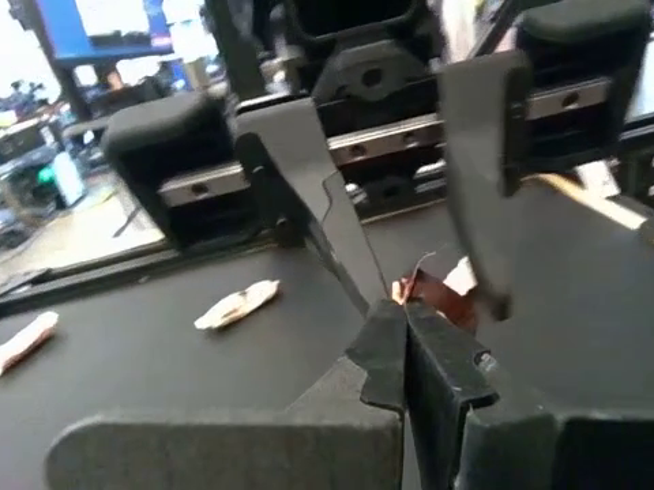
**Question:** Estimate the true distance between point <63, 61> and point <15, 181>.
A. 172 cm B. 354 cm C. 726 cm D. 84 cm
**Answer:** B. 354 cm

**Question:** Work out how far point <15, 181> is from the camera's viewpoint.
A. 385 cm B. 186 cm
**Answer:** A. 385 cm

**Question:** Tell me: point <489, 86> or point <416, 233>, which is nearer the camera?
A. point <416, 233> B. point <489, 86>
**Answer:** B. point <489, 86>

